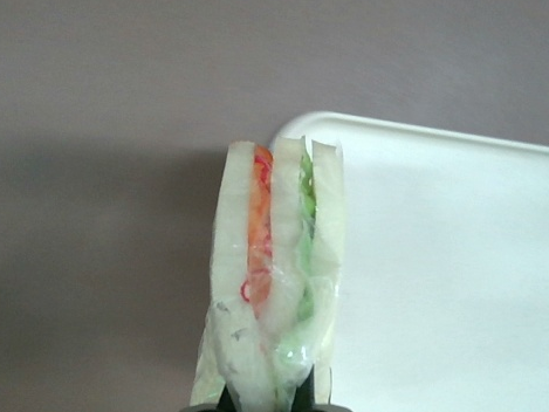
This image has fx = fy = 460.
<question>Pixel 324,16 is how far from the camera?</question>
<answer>Roughly 11.0 in</answer>
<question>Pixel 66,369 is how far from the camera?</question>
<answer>Roughly 12.3 in</answer>
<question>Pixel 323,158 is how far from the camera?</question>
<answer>Roughly 6.1 in</answer>
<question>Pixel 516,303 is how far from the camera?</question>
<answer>Roughly 12.0 in</answer>
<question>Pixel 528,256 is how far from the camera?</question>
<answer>Roughly 11.8 in</answer>
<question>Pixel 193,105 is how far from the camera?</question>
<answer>Roughly 11.3 in</answer>
